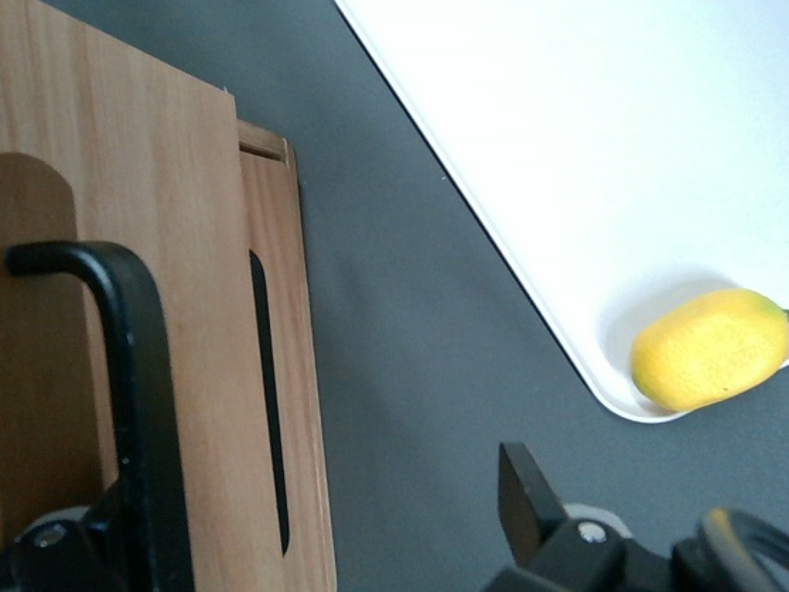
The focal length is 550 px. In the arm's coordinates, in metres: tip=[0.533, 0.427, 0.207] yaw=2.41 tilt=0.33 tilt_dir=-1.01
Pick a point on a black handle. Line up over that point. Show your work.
Black handle: at (142, 379)
Where the gripper would land: (460, 330)
Error right in the image ≈ -0.022 m
Error up in the image ≈ 0.032 m (measured parallel to the ground, though from here the point appears below the landing spot)
Image right, in the arm's axes = (cos(yaw), sin(yaw)) = (cos(2.41), sin(2.41)) = (-0.744, 0.668)
Image up, in the arm's axes = (-sin(yaw), cos(yaw)) = (-0.668, -0.744)
Move = error right * image right + error up * image up = -0.022 * (-0.744, 0.668) + 0.032 * (-0.668, -0.744) = (-0.005, -0.039) m
Target = tip + move = (0.533, 0.427) + (-0.005, -0.039) = (0.528, 0.388) m
Length of the move = sqrt((-0.005)^2 + (-0.039)^2) = 0.039 m
Lined up already (within 0.02 m)? 0.039 >= 0.02, so no
